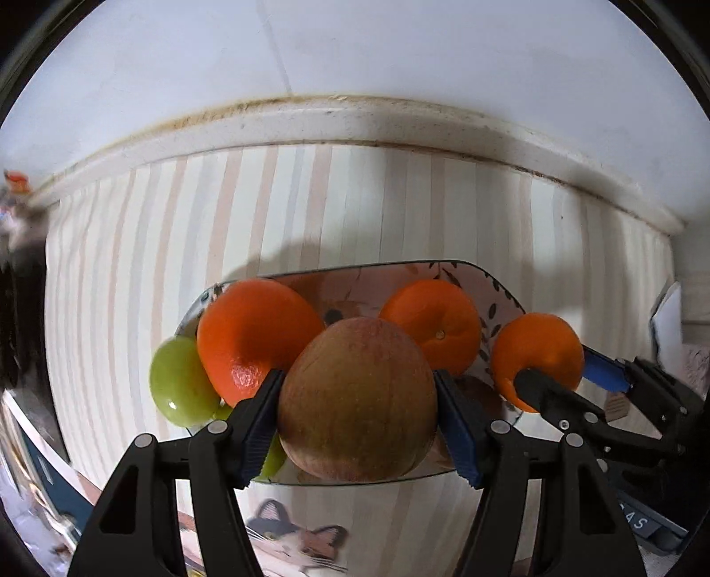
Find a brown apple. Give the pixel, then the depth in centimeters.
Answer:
(357, 400), 9.0 centimeters

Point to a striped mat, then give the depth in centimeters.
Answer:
(377, 204), 20.2 centimeters

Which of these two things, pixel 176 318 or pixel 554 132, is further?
pixel 176 318

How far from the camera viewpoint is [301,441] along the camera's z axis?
0.08 metres

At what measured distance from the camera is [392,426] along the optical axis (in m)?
0.09

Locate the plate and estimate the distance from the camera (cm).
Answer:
(462, 271), 17.4 cm

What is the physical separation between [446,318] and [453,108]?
0.512ft

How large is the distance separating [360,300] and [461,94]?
0.550 ft

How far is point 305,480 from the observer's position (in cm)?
17.4

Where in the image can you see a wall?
(355,53)

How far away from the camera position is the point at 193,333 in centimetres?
17.7

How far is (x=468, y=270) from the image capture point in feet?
0.57

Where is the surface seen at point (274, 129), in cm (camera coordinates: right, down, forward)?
(-6.8, -14.0, 18.2)

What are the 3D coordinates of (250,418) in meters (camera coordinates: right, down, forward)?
(-0.035, 0.039, 0.079)

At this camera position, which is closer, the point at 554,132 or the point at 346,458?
the point at 346,458

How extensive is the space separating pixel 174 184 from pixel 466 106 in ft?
0.87

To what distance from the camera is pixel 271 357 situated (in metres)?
0.12

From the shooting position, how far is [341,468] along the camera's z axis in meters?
0.08

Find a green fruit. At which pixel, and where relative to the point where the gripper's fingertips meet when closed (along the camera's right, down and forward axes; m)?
(180,382), offset (-0.106, 0.014, 0.003)

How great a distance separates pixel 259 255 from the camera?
20.3 centimetres

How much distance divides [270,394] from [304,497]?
17.9 centimetres

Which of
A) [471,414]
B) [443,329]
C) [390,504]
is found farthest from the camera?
[390,504]
